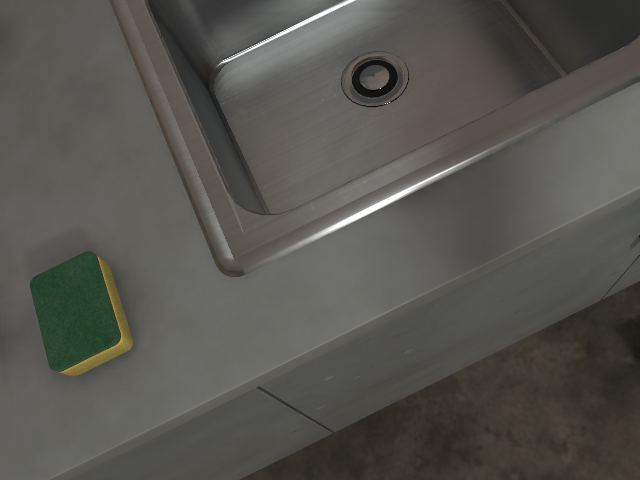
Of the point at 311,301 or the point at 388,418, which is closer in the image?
the point at 311,301

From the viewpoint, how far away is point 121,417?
0.516m

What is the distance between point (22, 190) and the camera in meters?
0.627

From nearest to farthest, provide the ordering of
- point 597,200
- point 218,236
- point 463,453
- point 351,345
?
point 597,200 < point 218,236 < point 351,345 < point 463,453

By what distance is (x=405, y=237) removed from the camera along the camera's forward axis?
0.534 metres

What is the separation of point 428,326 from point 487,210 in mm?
294

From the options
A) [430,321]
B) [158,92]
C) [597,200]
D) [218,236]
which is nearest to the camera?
[597,200]

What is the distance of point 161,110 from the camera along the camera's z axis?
0.631 metres

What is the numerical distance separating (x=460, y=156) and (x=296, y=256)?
0.175 meters

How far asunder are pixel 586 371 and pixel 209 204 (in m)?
1.060

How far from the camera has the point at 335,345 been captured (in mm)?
528

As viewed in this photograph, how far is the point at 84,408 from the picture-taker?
52.5cm

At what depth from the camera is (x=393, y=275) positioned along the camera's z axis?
522 mm

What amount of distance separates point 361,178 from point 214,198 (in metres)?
0.142

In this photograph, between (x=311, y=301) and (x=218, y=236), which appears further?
(x=218, y=236)

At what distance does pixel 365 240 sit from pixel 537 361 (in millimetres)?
957

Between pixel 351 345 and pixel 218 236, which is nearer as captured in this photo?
pixel 218 236

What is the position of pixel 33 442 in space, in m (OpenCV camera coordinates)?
(-0.247, 0.175, 0.521)

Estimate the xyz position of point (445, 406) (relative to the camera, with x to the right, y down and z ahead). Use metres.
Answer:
(0.279, 0.370, 1.341)

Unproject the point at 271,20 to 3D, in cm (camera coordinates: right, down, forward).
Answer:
(-6.8, -30.7, 84.5)

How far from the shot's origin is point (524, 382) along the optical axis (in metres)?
1.332

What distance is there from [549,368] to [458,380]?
20.0 cm

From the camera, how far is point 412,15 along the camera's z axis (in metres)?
0.841
